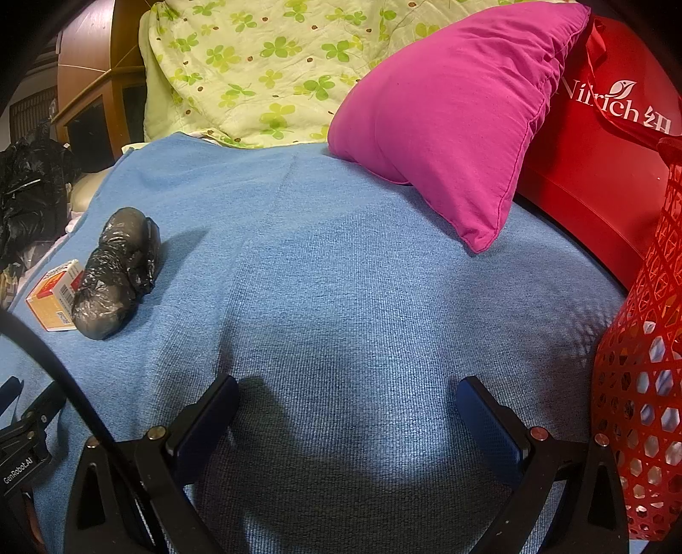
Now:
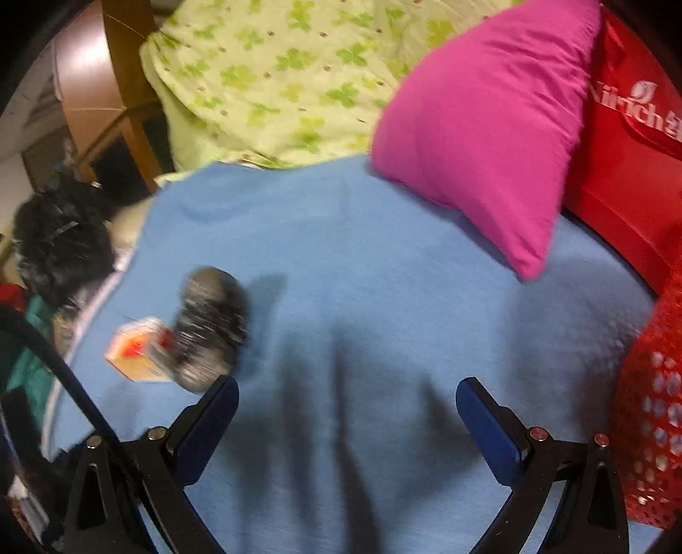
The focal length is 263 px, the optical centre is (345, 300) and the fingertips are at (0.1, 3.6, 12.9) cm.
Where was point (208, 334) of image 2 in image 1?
[109, 269]
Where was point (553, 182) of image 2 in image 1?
[512, 150]
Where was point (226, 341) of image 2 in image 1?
[129, 283]
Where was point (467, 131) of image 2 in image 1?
[426, 99]
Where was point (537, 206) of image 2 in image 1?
[493, 173]
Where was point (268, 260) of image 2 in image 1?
[198, 217]
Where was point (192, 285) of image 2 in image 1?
[111, 222]
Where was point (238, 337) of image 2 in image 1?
[143, 282]
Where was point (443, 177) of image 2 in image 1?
[396, 147]
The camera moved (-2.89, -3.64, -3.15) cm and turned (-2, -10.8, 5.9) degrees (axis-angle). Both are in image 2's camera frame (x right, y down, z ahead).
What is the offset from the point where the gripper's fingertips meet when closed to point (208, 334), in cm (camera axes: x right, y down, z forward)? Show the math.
Same point in image 1: (109, 269)
Lens distortion: too large to triangulate
Depth: about 18.4 cm
Right of the camera: about -10.7 cm
Down from the camera: about 2.7 cm
Offset = (right, down, depth) - fingertips = (-10.7, 2.7, 18.4) - (0.1, 3.6, 12.9) = (-10.8, -0.9, 5.5) cm
Between the fingers? no
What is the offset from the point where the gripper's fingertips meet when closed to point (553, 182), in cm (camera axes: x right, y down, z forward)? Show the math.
Same point in image 1: (512, 150)
Lens distortion: too large to triangulate
Depth: about 15.4 cm
Right of the camera: about 17.9 cm
Down from the camera: about -10.1 cm
Offset = (right, down, depth) - fingertips = (17.9, -10.1, 15.4) - (0.1, 3.6, 12.9) = (17.8, -13.7, 2.5) cm
Between the fingers? no
